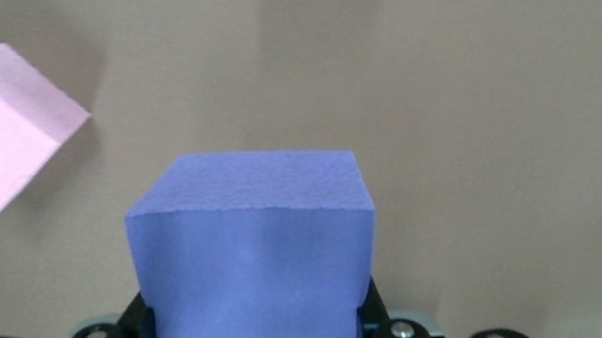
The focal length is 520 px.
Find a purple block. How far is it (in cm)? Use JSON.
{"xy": [253, 242], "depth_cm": 11.8}
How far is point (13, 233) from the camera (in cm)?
29.8
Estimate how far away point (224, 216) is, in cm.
11.7
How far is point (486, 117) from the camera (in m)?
0.324
